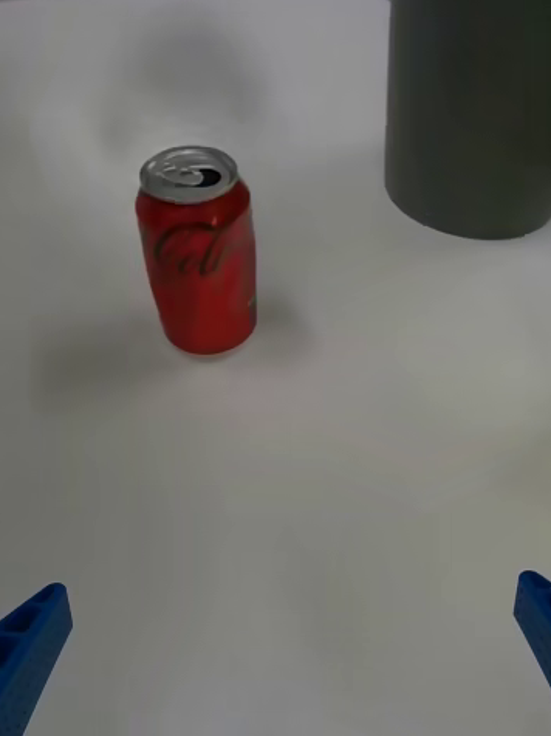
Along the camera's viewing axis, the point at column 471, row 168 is 0.475 m out.
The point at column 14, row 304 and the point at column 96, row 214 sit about 0.121 m from each other.
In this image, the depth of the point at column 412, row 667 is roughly 0.285 m.
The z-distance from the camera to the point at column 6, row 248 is 0.493 m.
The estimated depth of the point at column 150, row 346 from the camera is 0.427 m.
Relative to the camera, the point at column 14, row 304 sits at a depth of 0.450 m.
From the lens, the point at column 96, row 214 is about 0.529 m away.
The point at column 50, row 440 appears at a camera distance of 0.369 m.
